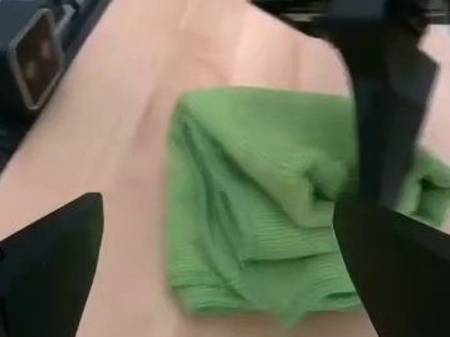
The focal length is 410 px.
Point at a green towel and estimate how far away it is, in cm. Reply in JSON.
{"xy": [260, 142], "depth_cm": 17.8}
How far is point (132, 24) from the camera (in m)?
0.299
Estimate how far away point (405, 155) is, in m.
0.153
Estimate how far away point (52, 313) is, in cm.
7.6
